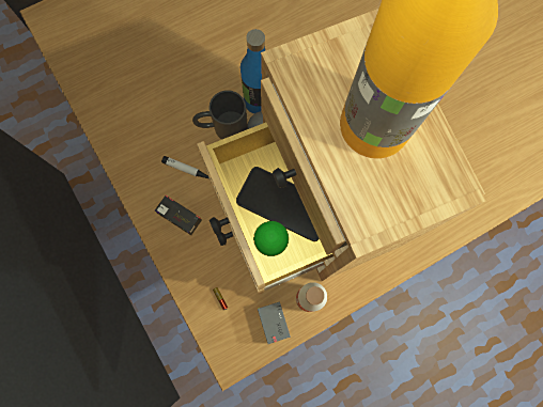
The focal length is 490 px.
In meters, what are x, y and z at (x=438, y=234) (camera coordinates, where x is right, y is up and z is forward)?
(0.331, -0.061, 0.948)

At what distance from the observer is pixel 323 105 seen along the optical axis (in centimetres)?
60.2

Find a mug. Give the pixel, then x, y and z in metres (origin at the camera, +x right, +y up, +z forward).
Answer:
(225, 112), at (-0.094, 0.184, 1.000)

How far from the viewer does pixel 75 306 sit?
119.1 centimetres

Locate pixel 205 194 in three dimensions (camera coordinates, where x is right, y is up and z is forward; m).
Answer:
(-0.129, 0.017, 0.964)

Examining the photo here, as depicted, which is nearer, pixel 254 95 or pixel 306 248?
pixel 306 248

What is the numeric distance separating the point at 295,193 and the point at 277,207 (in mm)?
39

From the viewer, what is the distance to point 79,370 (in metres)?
1.012

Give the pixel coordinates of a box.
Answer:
(274,323)

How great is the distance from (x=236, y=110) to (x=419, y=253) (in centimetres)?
46.2

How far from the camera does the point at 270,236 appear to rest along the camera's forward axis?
747 millimetres

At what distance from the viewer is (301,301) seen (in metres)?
0.815

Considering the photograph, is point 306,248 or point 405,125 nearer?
point 405,125

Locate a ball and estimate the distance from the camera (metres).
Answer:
(270, 238), 0.747 metres

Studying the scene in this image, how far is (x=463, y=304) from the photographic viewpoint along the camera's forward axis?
1.717 m

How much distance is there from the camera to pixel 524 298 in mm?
1723

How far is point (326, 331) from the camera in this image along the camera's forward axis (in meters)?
1.694

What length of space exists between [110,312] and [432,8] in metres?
1.317

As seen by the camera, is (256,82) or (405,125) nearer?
(405,125)

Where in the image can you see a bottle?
(311,297)

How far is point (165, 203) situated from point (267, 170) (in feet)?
0.736
